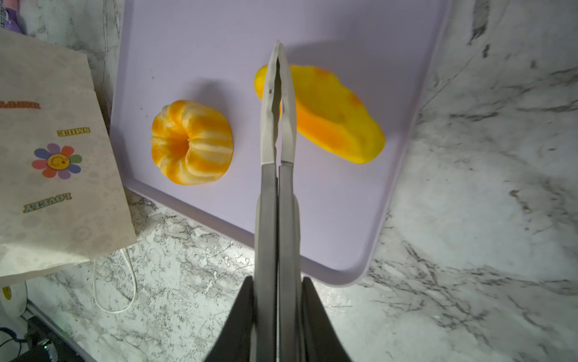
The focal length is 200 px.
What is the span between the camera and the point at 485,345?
0.167 meters

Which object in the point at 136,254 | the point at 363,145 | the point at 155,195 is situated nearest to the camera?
the point at 363,145

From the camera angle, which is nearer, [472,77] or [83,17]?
[472,77]

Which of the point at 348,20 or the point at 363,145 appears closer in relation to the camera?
the point at 363,145

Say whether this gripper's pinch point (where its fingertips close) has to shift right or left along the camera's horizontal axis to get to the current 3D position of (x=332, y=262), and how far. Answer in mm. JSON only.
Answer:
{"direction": "right", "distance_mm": 54}

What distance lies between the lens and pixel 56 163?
239 mm

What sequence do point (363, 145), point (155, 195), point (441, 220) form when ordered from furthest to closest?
point (155, 195) > point (441, 220) > point (363, 145)

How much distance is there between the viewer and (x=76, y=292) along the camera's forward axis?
0.387m

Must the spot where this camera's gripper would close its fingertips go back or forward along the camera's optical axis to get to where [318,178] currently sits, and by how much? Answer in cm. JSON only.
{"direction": "forward", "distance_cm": 11.3}

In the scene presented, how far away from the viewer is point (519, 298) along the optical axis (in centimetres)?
15.8

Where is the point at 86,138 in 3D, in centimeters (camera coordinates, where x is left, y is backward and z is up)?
(26.1, -27.1, 4.5)

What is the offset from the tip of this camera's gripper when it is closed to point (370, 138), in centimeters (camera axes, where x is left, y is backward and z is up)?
(-6.8, -5.7, 7.5)

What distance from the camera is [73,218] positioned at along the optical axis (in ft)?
0.778

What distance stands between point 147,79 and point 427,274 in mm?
394

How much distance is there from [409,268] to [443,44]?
0.596 feet

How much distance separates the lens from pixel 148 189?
293 millimetres

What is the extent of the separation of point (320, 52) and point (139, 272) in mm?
385

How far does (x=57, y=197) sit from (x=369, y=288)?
0.354 m

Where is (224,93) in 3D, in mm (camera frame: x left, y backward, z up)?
(67, -242, 90)

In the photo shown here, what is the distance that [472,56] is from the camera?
0.160m

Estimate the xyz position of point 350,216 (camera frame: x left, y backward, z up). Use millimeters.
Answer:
(-69, -198, -39)

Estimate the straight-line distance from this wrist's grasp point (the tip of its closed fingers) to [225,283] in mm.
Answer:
197

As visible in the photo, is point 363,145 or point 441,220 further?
point 441,220

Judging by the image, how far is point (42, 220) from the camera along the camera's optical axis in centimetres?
21.8

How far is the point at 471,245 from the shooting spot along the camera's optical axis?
167 millimetres

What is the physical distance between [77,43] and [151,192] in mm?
291

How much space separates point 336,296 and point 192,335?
21.7 cm
